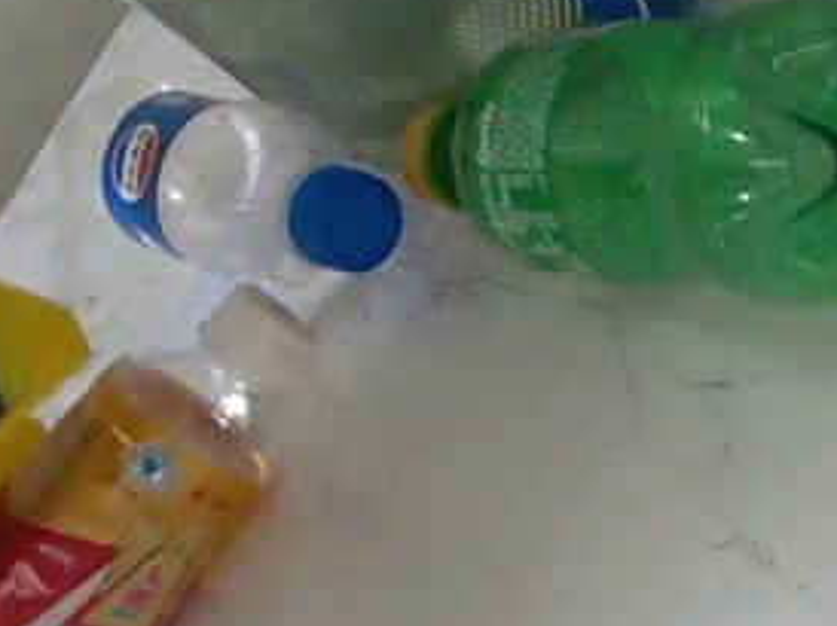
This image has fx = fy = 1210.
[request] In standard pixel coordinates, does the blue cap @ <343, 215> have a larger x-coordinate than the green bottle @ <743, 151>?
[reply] no
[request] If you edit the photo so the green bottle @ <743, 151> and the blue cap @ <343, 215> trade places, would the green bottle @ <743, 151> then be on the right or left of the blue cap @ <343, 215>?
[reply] left
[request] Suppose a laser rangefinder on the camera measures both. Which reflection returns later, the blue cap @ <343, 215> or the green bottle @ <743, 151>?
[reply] the blue cap
